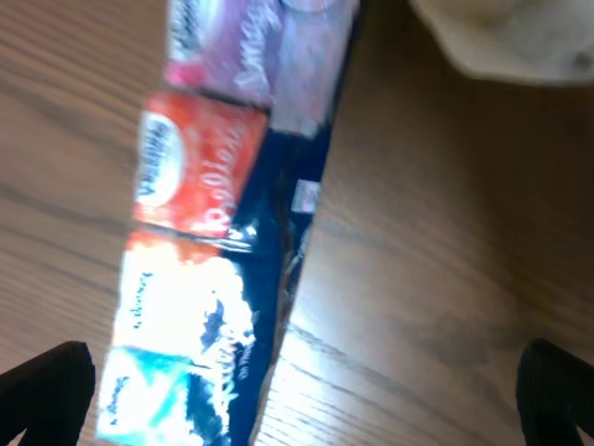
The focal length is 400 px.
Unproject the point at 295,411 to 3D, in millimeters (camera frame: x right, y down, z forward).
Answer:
(-1, 112, 237)

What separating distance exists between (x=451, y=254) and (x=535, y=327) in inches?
2.51

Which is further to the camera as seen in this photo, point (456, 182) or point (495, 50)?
point (456, 182)

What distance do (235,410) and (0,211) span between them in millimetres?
174

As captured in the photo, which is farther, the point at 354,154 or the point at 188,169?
the point at 354,154

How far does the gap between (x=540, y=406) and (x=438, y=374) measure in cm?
15.4

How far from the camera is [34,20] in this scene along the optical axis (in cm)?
20.3

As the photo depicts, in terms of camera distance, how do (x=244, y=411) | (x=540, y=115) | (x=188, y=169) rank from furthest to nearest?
(x=540, y=115) > (x=244, y=411) > (x=188, y=169)

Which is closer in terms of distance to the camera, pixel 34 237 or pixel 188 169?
pixel 188 169

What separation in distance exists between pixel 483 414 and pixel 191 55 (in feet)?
0.80

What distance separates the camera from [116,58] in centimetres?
20.6

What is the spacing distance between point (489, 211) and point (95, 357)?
0.24 m

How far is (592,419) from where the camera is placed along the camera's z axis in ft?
0.23

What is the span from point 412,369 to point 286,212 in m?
0.13

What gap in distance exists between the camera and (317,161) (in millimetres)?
175

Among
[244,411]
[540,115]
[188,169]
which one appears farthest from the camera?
[540,115]

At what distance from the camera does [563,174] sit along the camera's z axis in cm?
21.2

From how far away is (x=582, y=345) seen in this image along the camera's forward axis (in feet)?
0.74

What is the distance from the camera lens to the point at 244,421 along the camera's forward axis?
0.571 ft

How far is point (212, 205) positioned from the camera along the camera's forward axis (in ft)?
0.50

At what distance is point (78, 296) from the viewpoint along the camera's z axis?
0.745ft

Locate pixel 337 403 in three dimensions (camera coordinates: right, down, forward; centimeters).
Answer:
(2.3, 10.5, 23.5)

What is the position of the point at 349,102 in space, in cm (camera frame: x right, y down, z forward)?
(2.7, -6.2, 20.7)
